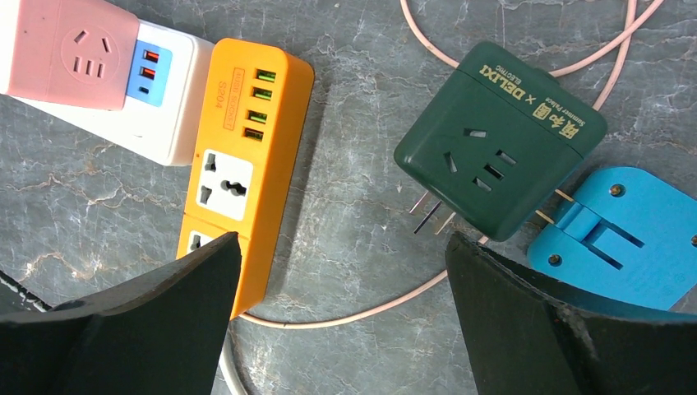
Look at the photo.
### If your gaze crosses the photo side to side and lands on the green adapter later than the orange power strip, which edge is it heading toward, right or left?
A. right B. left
A

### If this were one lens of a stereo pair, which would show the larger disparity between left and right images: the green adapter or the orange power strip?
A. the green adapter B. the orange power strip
A

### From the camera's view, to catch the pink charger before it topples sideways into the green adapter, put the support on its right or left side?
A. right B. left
A

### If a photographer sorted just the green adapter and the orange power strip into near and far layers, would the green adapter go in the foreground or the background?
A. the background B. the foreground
B

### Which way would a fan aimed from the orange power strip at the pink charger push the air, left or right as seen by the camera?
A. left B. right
A

